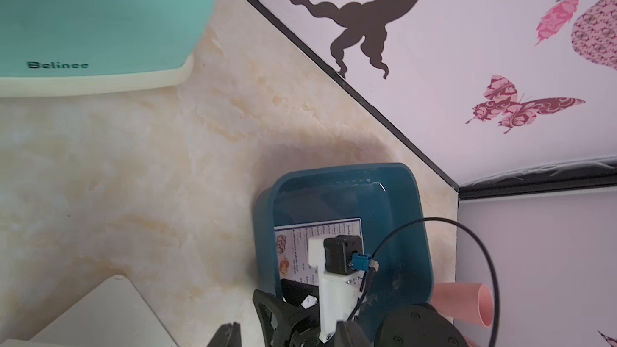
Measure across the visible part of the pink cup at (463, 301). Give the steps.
Actual span ~ 7.5 cm
Opposite edges: (459, 319), (468, 283)
Span in the image = sqrt((468 - 459)**2 + (319 - 283)**2) = 37 px
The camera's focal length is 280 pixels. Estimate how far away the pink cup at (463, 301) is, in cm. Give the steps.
Distance from the camera = focal length * actual span / span in the image = 280 * 7.5 / 37 = 56.8 cm
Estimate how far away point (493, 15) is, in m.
0.440
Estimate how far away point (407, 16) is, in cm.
47.1
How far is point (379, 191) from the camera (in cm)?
56.2
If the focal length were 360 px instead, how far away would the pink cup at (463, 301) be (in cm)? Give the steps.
Distance from the camera = focal length * actual span / span in the image = 360 * 7.5 / 37 = 73.0 cm
